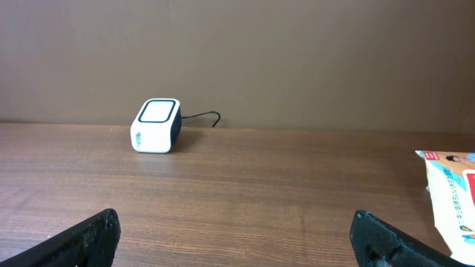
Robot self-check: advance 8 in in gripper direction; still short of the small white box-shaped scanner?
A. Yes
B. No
A.
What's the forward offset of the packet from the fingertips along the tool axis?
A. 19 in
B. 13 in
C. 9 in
C.
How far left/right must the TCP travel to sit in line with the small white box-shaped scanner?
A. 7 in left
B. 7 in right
A.
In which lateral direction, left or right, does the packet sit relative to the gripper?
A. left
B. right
B.
